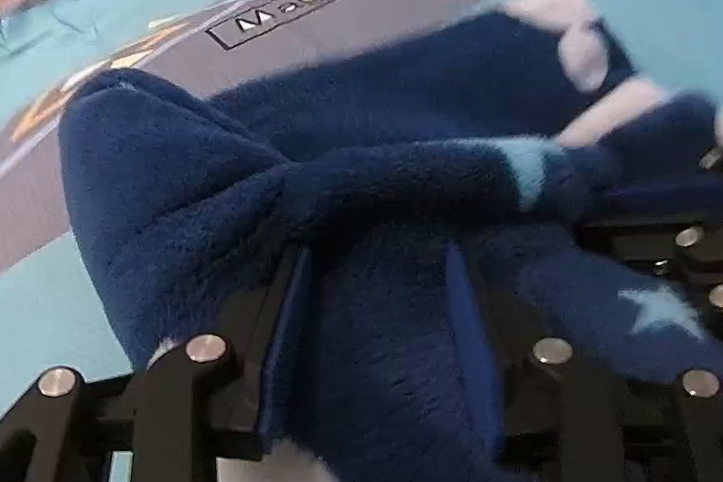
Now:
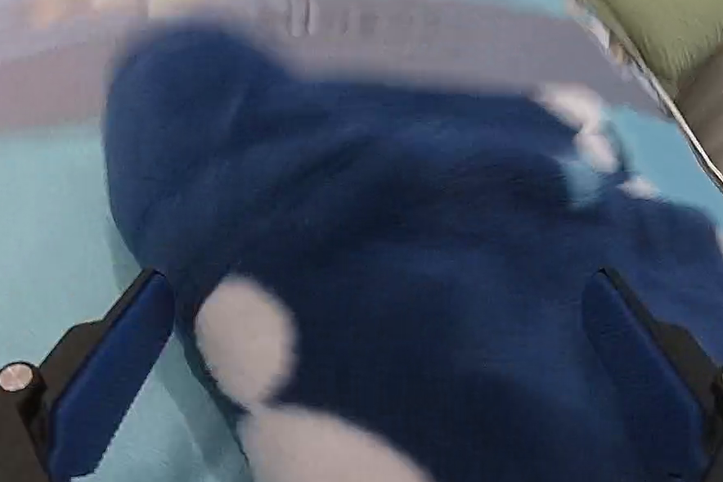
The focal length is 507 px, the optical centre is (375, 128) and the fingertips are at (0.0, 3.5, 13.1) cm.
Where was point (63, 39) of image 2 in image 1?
[39, 140]
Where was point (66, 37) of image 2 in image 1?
[41, 136]
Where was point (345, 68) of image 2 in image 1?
[303, 52]
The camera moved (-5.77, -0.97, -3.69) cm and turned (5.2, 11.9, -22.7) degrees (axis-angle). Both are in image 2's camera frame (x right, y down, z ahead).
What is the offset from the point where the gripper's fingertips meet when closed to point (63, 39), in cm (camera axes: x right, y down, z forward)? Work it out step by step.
Match in image 1: (39, 140)
Lens distortion: too large to triangulate
Estimated depth ≈ 24.5 cm
Right of the camera ≈ -17.8 cm
Down from the camera ≈ -5.0 cm
From the fingertips = (right, down, depth) - fingertips = (-17.8, -5.0, 24.5) - (0.0, 3.5, 13.1) = (-17.8, -8.5, 11.4) cm
Is that point where the fingertips would close? no
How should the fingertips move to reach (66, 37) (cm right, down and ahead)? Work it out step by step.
Match in image 1: (41, 136)
Lens distortion: too large to triangulate
Estimated depth ≈ 24.8 cm
Right of the camera ≈ -17.7 cm
Down from the camera ≈ -5.2 cm
From the fingertips = (right, down, depth) - fingertips = (-17.7, -5.2, 24.8) - (0.0, 3.5, 13.1) = (-17.7, -8.7, 11.7) cm
Is that point where the fingertips would close? no
